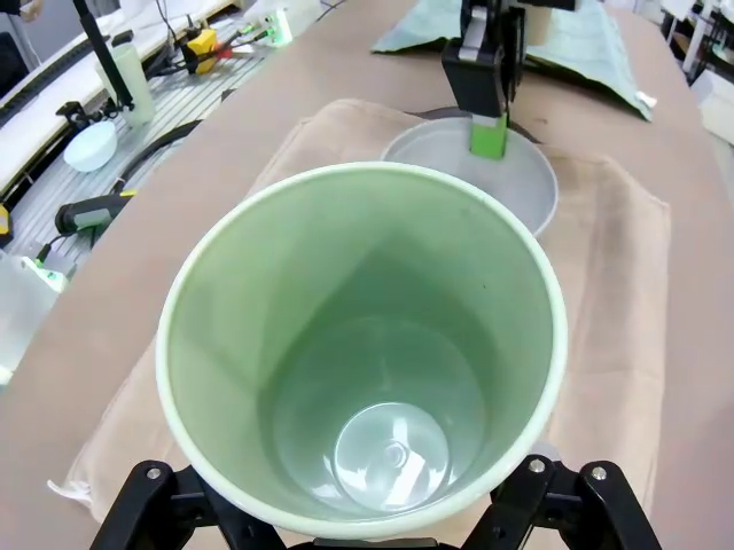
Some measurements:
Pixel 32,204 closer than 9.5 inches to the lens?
no
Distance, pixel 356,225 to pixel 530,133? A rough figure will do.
Somewhere around 13 inches.
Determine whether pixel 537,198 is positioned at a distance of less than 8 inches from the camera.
no
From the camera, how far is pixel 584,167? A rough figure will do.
Roughly 13 inches from the viewpoint.
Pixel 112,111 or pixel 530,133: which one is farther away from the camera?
pixel 112,111
